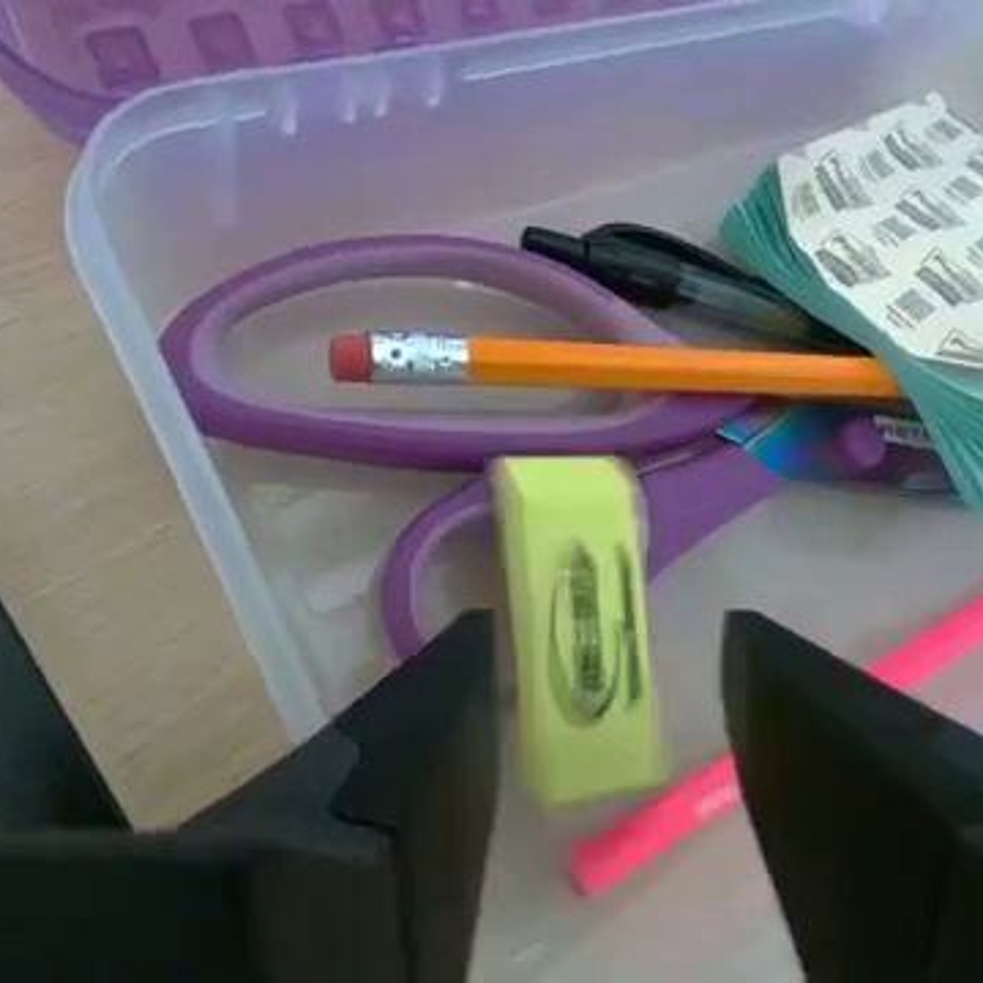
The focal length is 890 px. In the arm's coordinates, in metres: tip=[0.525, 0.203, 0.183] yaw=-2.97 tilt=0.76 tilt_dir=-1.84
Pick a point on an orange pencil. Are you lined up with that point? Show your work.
Orange pencil: at (397, 359)
Going straight down, the gripper lands at: (569, 668)
Error right in the image ≈ -0.027 m
Error up in the image ≈ 0.041 m
Image right, in the arm's axes = (cos(yaw), sin(yaw)) = (cos(-2.97), sin(-2.97)) = (-0.985, -0.171)
Image up, in the arm's axes = (-sin(yaw), cos(yaw)) = (0.171, -0.985)
Move = error right * image right + error up * image up = -0.027 * (-0.985, -0.171) + 0.041 * (0.171, -0.985) = (0.034, -0.036) m
New position = tip + move = (0.525, 0.203) + (0.034, -0.036) = (0.559, 0.167) m
Distance to move = sqrt(0.034^2 + (-0.036)^2) = 0.050 m
Lined up (within 0.02 m)? 0.050 >= 0.02, so no
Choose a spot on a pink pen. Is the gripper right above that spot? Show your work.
Pink pen: at (700, 801)
Going straight down, the gripper lands at: (569, 668)
Error right in the image ≈ 0.025 m
Error up in the image ≈ -0.018 m
Image right, in the arm's axes = (cos(yaw), sin(yaw)) = (cos(-2.97), sin(-2.97)) = (-0.985, -0.171)
Image up, in the arm's axes = (-sin(yaw), cos(yaw)) = (0.171, -0.985)
Move = error right * image right + error up * image up = 0.025 * (-0.985, -0.171) + (-0.018) * (0.171, -0.985) = (-0.028, 0.013) m
New position = tip + move = (0.525, 0.203) + (-0.028, 0.013) = (0.497, 0.216) m
Distance to move = sqrt((-0.028)^2 + 0.013^2) = 0.031 m
Lined up (within 0.02 m)? 0.031 >= 0.02, so no
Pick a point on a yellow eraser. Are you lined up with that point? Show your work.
Yellow eraser: at (566, 495)
Going straight down, the gripper lands at: (569, 668)
Error right in the image ≈ -0.002 m
Error up in the image ≈ 0.025 m
Image right, in the arm's axes = (cos(yaw), sin(yaw)) = (cos(-2.97), sin(-2.97)) = (-0.985, -0.171)
Image up, in the arm's axes = (-sin(yaw), cos(yaw)) = (0.171, -0.985)
Move = error right * image right + error up * image up = -0.002 * (-0.985, -0.171) + 0.025 * (0.171, -0.985) = (0.006, -0.024) m
New position = tip + move = (0.525, 0.203) + (0.006, -0.024) = (0.531, 0.179) m
Distance to move = sqrt(0.006^2 + (-0.024)^2) = 0.025 m
Lined up (within 0.02 m)? 0.025 >= 0.02, so no
